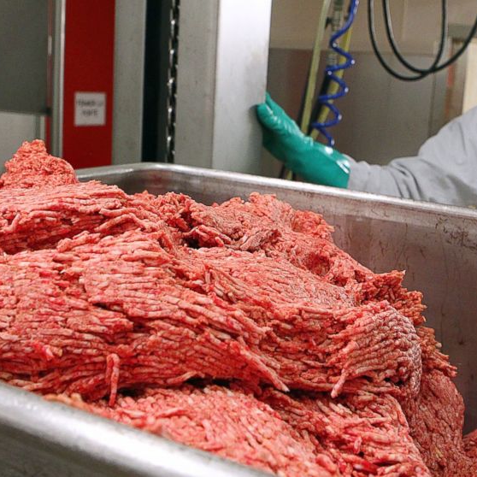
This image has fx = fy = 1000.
Q1. Which one is less deep in the scene, the green rubber glove at (301, 149) or the spot at (109, 8)?
A1. spot at (109, 8)

Q2. I want to know how far the spot at (379, 260) is from the camera. (Unit: cm) Leave out the unit.
A2. 147

Q3. So how far away from us is the spot at (238, 2) in this picture (cm)? Leave out the unit.
A3. 176

Q4. What's the distance from my viewpoint to the spot at (61, 346) (cm)? Leave out the unit.
A4. 109

Q5. Straight-line distance, the spot at (61, 346) to the green rubber glove at (301, 149) (cm)? Leave out the unit.
A5. 111

